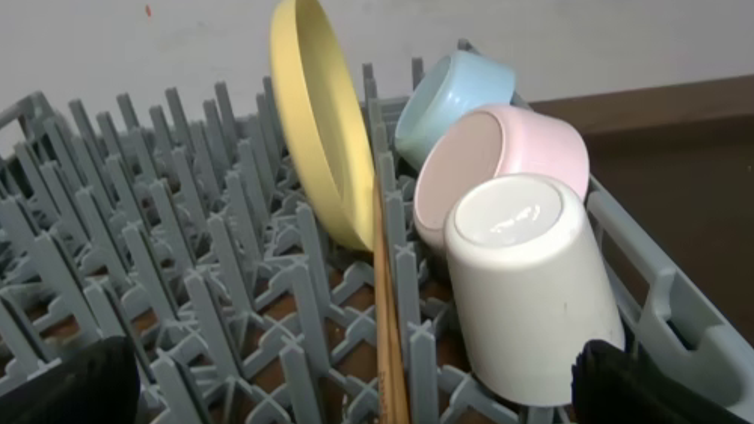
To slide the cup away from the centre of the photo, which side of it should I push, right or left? Left
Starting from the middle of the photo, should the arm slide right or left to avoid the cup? Left
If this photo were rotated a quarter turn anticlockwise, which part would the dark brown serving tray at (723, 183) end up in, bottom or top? Top
